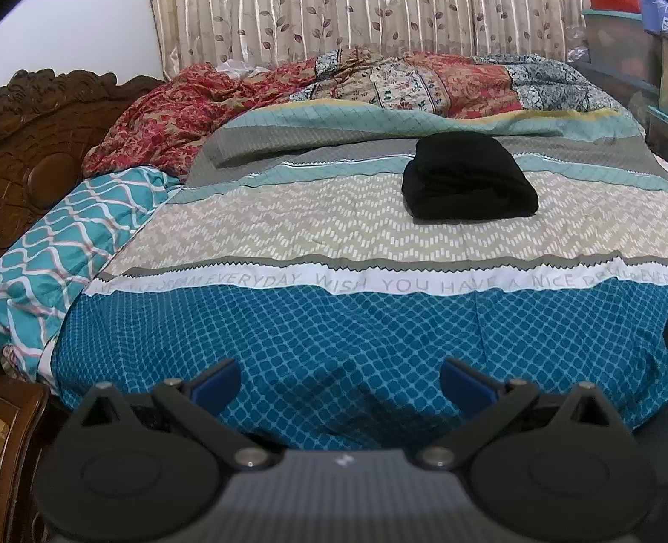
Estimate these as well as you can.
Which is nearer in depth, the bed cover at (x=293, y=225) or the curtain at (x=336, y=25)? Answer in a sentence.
In the comparison between the bed cover at (x=293, y=225) and the curtain at (x=336, y=25), the closer to the camera is the bed cover.
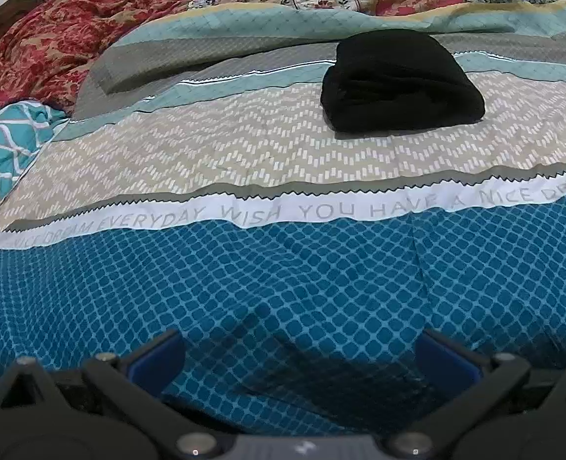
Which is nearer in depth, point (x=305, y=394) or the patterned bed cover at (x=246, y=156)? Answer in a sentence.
In the comparison between point (x=305, y=394) and the patterned bed cover at (x=246, y=156), the closer to the camera is point (x=305, y=394).
